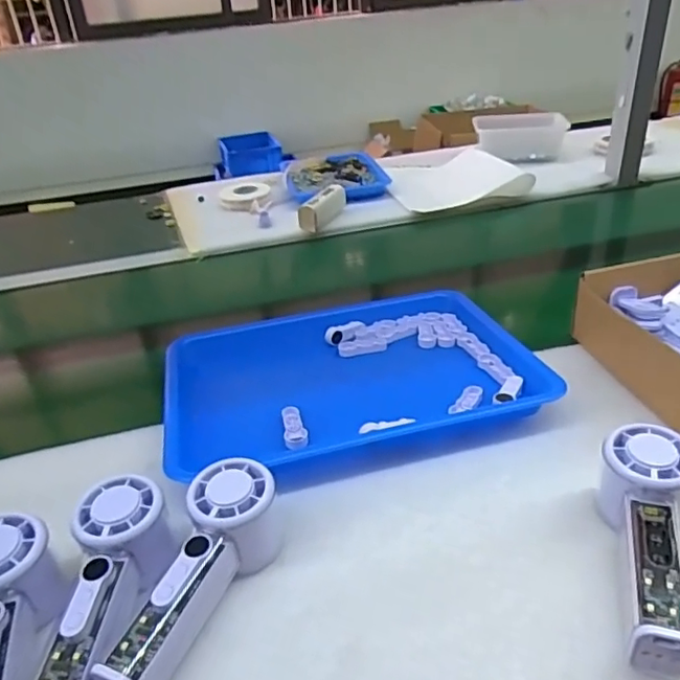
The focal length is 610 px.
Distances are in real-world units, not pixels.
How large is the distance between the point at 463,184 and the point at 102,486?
0.813 metres

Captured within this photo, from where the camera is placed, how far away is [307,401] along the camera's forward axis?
1.905ft

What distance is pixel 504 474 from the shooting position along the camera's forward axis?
47.5 centimetres

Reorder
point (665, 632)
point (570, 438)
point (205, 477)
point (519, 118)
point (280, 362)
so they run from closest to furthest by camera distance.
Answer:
point (665, 632) → point (205, 477) → point (570, 438) → point (280, 362) → point (519, 118)

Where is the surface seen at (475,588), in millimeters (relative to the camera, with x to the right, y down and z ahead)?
(87, 160, 390)

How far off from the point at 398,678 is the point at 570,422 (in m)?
0.267

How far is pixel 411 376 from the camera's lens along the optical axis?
60.8 centimetres

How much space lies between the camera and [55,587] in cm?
38.3

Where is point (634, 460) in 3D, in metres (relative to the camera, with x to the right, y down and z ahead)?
(0.193, 0.079, 0.398)

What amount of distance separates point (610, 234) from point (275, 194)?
0.601 meters

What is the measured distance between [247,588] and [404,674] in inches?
4.48

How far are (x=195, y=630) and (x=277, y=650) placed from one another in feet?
0.167

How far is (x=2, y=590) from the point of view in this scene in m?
0.355

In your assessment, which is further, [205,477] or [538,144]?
[538,144]

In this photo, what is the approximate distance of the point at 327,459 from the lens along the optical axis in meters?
0.468

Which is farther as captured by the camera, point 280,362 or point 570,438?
point 280,362

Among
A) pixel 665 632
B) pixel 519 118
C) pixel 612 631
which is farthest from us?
pixel 519 118

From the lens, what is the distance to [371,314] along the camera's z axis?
68.5 cm

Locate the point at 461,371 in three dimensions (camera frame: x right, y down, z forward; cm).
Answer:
(12.1, 3.2, 60.0)

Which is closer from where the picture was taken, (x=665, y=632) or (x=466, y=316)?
(x=665, y=632)

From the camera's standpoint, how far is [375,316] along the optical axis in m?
0.684

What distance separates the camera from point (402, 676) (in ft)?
1.120

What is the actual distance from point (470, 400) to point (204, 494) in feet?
0.808
